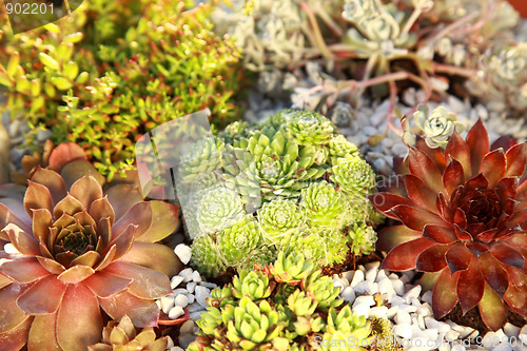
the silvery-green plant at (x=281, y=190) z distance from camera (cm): 29
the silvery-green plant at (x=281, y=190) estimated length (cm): 9
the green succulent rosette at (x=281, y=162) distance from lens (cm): 30
